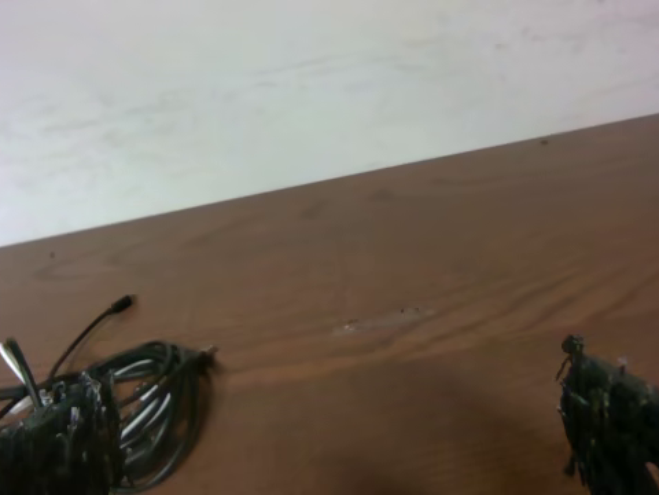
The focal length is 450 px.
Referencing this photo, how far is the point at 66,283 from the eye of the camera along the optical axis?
499 mm

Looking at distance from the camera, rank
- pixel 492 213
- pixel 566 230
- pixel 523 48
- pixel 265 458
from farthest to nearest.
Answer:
pixel 523 48, pixel 492 213, pixel 566 230, pixel 265 458

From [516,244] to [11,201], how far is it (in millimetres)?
631

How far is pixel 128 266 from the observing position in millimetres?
510

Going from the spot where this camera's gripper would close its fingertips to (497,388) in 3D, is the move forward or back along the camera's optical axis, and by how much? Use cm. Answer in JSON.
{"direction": "forward", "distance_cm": 19.3}

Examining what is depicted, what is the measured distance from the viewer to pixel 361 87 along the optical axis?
22.19 inches

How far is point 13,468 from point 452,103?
0.602m

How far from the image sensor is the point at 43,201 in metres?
0.596

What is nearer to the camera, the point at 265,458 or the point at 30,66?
the point at 265,458

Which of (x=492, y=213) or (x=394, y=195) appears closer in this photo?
(x=492, y=213)

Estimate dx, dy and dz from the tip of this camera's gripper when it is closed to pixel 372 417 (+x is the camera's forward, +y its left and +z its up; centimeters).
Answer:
(19.2, -2.9, -7.5)

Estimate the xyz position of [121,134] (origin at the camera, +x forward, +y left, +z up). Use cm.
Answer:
(56.3, 26.5, 14.4)

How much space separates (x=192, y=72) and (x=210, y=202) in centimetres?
17.2

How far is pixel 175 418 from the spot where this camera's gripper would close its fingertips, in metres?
0.234

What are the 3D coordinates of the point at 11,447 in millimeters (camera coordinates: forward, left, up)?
(68, 49, -31)

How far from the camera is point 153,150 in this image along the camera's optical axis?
57.7cm

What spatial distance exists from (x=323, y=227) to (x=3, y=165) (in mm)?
427

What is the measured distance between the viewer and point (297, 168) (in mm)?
608

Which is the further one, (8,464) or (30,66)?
(30,66)

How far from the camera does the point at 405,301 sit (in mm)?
376

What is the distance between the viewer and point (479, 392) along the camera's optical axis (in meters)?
0.288

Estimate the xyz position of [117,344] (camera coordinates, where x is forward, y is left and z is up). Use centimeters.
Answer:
(39.3, 18.8, -8.6)

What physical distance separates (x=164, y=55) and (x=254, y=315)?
13.44 inches

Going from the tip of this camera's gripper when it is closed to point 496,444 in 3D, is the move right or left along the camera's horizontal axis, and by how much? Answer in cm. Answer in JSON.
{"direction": "right", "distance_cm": 9.7}

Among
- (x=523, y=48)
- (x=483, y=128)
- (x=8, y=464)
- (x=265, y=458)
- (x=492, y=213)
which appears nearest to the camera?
(x=8, y=464)

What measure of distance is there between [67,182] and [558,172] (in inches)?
24.49

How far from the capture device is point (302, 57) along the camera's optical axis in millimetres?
540
